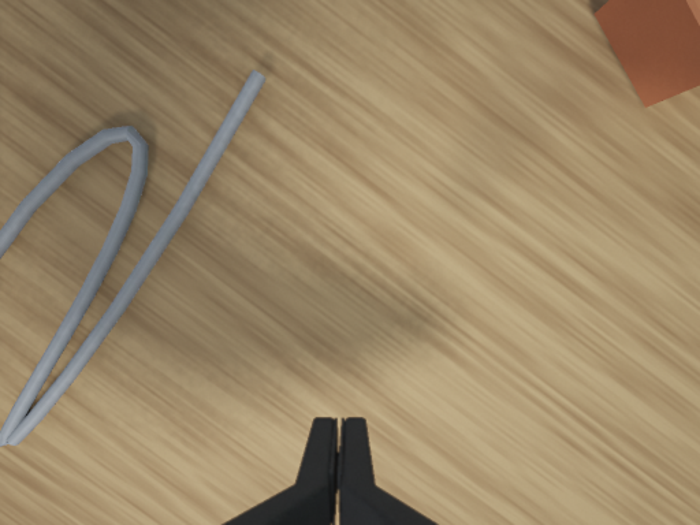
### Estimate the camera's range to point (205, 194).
0.173 m

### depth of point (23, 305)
0.179 m

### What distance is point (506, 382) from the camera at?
0.176 m

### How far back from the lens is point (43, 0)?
0.169 m

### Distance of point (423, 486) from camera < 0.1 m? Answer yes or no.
No

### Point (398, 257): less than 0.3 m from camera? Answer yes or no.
Yes

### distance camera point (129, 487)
0.184 m

